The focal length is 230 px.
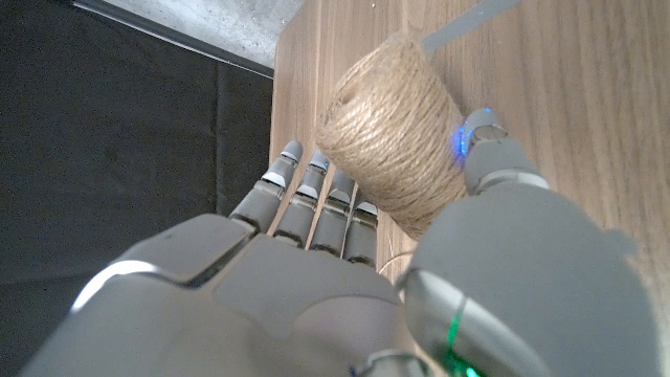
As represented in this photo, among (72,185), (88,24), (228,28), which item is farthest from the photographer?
(228,28)

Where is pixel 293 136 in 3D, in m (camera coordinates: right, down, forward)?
(-0.084, -0.103, 0.431)

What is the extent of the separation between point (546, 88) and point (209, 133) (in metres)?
0.498

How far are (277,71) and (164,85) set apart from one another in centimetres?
21.3

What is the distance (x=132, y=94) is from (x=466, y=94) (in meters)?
0.500

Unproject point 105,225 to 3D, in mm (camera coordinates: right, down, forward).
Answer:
(-351, 40, 349)

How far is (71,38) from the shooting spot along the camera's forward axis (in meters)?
0.354

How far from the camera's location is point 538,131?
0.165 meters

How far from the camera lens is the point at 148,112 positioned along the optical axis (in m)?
0.400

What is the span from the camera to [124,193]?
0.367 metres

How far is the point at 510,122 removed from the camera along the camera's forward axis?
17.8 centimetres

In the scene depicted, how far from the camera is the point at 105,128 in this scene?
1.190ft

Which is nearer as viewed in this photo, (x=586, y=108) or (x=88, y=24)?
(x=586, y=108)

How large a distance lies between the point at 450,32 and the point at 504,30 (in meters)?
0.048

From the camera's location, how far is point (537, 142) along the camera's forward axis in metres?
0.165

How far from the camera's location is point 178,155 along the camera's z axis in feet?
1.376
